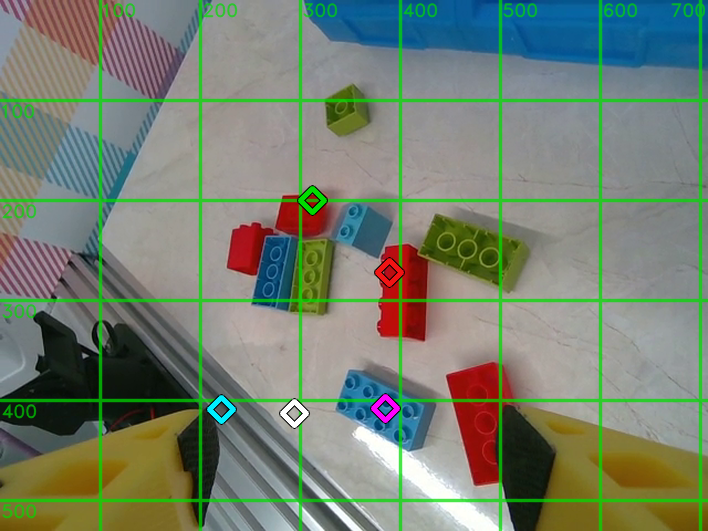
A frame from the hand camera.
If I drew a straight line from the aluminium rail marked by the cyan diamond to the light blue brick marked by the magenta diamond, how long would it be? 18.9cm.
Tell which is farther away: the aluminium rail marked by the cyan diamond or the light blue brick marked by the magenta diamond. The aluminium rail.
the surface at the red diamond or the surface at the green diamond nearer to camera The surface at the red diamond.
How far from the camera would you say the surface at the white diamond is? 35.4cm.
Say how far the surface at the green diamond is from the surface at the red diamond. 11.1cm.
